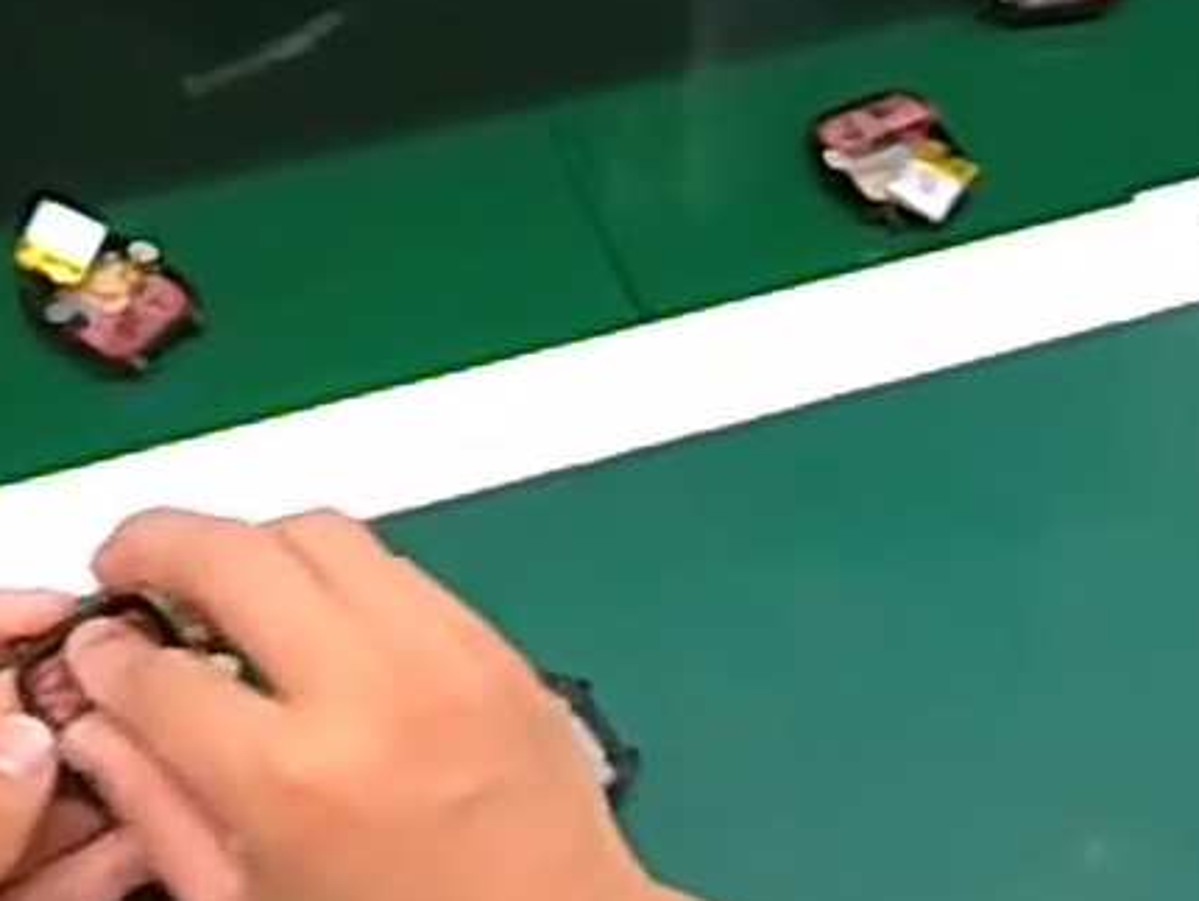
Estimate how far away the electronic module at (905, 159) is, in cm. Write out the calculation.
Edge pixels: (852, 102), (940, 227)
True size ≈ 4.5 cm
Apparent size = √((940 - 852)² + (227 - 102)²) = 153 px
Focal length ≈ 2120 px
Distance = focal length × true size / apparent size = 2120 × 4.5 / 153 = 62.4 cm
